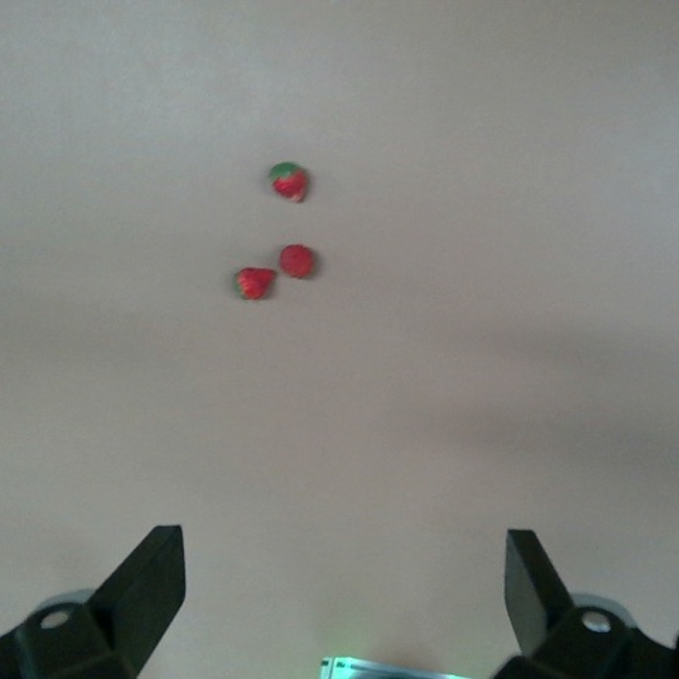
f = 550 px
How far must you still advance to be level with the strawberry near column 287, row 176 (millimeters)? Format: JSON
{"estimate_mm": 345}
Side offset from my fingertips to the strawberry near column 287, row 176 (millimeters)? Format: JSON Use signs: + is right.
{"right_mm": -74}
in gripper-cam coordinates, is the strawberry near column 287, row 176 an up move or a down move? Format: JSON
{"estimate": "up"}
